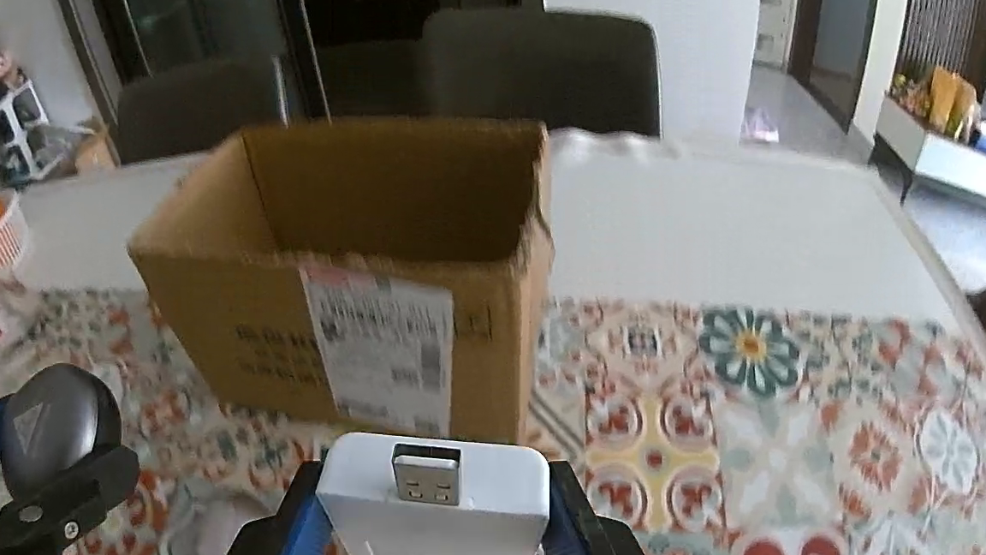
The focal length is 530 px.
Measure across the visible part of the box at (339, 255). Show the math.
Real size ≈ 20.5 cm
Edges: (334, 422), (344, 121)
Size in the image = √((344 - 334)² + (422 - 121)²) = 301 px
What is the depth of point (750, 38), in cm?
110.5
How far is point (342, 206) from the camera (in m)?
0.39
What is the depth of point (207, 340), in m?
0.32
